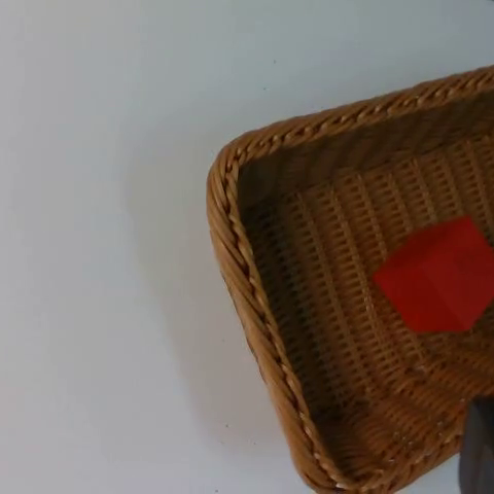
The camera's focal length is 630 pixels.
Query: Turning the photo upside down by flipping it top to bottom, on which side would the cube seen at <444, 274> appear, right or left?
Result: Right
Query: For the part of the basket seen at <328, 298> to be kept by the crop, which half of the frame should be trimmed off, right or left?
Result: Left
